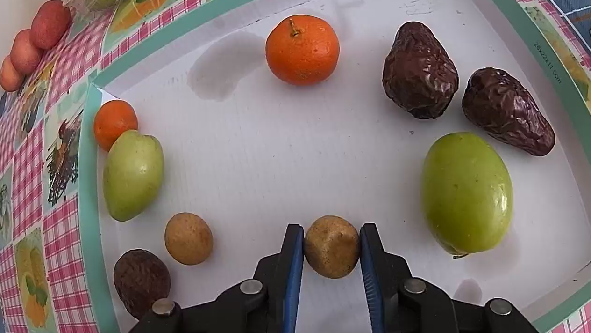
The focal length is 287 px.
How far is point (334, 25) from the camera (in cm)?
16.6
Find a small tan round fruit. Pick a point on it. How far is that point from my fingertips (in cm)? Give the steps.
Where the fingertips would meet: pixel (330, 238), depth ~ 12.9 cm
Small tan round fruit: pixel (332, 251), depth ~ 10.8 cm
Forward = object depth - fingertip depth = 10.8 - 12.9 = -2.1 cm
Right of the fingertips ~ 0.1 cm
Down from the fingertips ~ 0.0 cm
Total distance = sqrt(forward**2 + right**2 + down**2) = sqrt((-2.1)**2 + 0.1**2 + 0.0**2) = 2.1 cm
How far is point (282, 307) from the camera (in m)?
0.07
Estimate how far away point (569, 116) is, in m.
0.11
